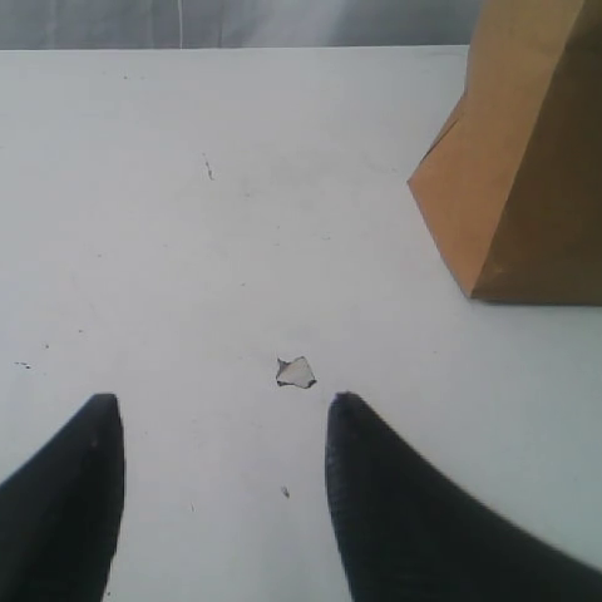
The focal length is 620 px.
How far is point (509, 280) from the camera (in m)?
0.380
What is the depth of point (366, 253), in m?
0.431
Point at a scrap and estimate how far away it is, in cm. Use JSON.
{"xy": [295, 371], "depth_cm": 34.2}
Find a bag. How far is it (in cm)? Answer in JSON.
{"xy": [538, 164], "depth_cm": 34.1}
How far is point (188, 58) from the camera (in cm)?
68.6
